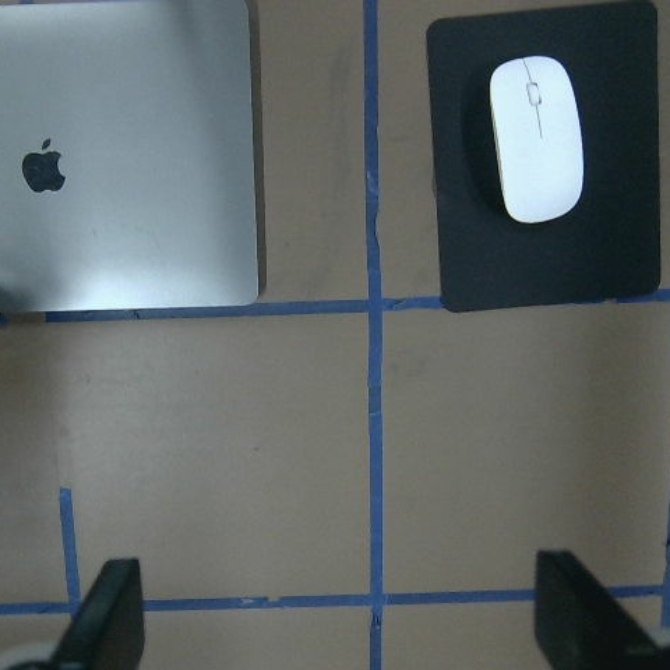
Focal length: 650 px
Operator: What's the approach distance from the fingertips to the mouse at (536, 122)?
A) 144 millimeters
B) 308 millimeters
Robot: B
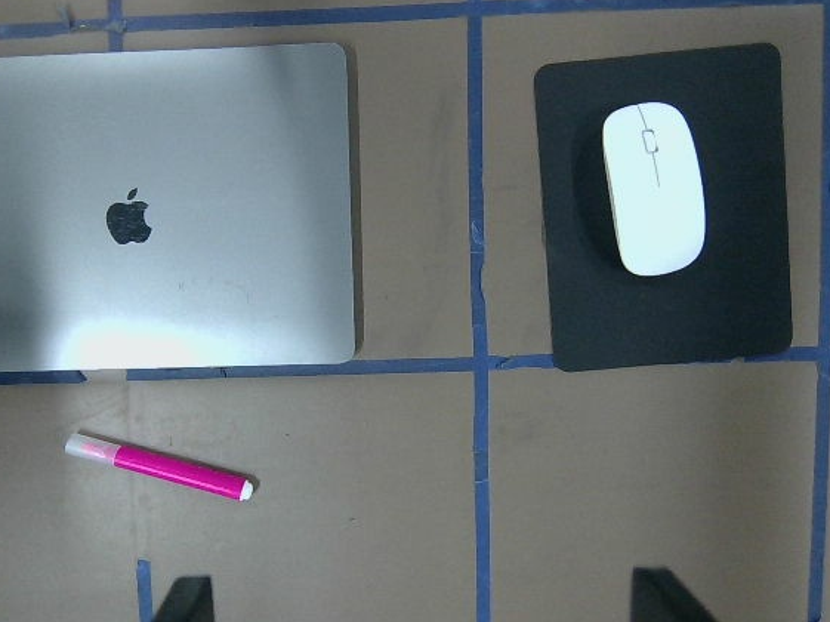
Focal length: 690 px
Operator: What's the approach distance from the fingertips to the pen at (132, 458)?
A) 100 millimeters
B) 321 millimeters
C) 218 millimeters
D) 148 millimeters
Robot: B
